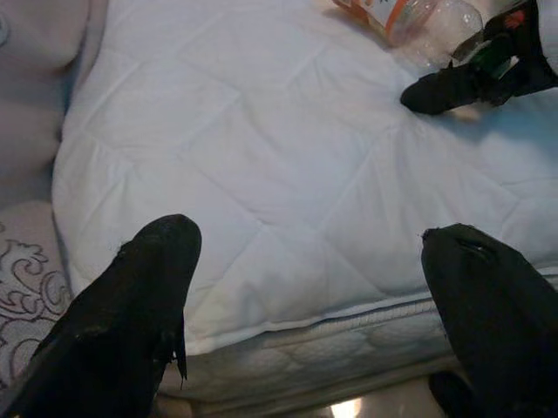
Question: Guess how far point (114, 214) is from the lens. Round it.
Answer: In this image, the depth of point (114, 214) is roughly 27 centimetres.

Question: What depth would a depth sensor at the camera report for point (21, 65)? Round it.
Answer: By my estimate, point (21, 65) is 31 centimetres from the camera.

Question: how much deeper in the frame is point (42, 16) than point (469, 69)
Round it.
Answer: Subtracting the depth of point (469, 69) from that of point (42, 16) gives 11 centimetres.

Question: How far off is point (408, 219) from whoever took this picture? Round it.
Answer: Point (408, 219) lies at roughly 26 centimetres from the camera.

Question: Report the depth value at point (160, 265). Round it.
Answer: Relative to the camera, point (160, 265) sits at a depth of 8 centimetres.

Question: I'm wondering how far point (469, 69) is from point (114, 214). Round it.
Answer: A string stretched from point (114, 214) to point (469, 69) would measure 28 centimetres.

